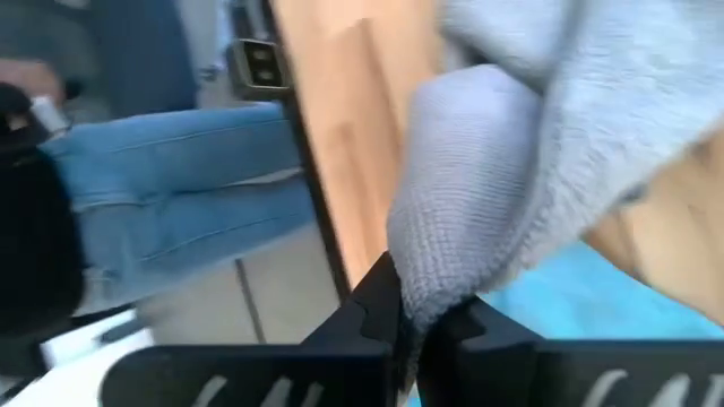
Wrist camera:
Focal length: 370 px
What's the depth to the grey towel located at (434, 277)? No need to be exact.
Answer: 85 mm
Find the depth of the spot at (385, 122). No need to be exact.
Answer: 293 mm
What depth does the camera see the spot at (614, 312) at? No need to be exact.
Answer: 216 mm
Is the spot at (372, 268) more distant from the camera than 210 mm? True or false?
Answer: false
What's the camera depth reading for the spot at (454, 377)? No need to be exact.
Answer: 61 mm
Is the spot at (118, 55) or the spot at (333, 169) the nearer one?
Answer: the spot at (333, 169)
